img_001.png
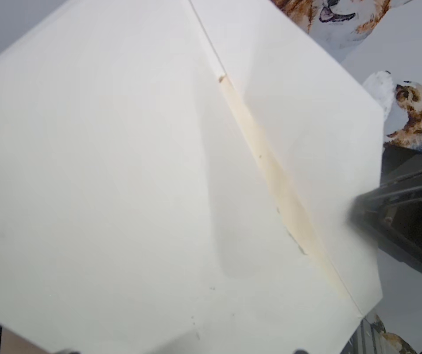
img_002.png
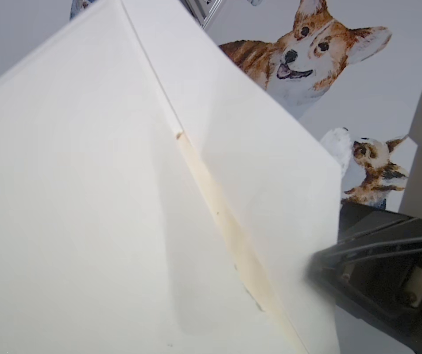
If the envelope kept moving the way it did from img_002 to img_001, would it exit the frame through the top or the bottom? the top
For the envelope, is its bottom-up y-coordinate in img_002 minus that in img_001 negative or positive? negative
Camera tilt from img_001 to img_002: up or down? up
